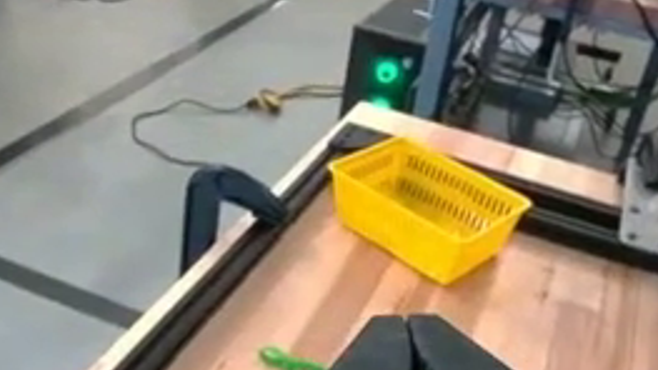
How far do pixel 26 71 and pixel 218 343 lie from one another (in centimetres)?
274.1

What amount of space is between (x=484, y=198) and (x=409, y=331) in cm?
65.7

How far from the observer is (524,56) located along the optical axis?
3.123m

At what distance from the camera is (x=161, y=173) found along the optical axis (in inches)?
100.11

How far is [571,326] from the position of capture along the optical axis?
0.659 metres

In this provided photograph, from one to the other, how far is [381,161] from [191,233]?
19.0 centimetres

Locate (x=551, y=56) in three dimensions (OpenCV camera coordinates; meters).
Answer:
(0.859, -0.495, 3.140)

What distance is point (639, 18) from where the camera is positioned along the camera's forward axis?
1669 millimetres

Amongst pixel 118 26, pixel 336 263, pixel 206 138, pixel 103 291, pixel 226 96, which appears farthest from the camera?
pixel 118 26

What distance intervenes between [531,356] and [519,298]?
7.4cm

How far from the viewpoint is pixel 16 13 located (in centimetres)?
353.3

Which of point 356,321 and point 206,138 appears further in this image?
point 206,138

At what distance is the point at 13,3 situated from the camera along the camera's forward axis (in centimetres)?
361.1

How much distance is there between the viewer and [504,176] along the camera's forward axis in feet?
2.777

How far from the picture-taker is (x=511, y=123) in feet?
9.565

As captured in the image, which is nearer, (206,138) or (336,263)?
(336,263)

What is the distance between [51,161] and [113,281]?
0.661m

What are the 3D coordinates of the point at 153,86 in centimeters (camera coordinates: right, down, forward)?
(-66.4, -37.2, 309.8)

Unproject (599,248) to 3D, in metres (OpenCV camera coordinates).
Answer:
(0.254, 0.060, 0.758)

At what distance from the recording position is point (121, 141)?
2693 millimetres

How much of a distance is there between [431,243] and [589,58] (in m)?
2.950

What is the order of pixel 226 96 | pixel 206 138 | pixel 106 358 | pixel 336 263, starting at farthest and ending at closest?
pixel 226 96
pixel 206 138
pixel 336 263
pixel 106 358

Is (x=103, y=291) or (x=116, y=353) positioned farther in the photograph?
(x=103, y=291)
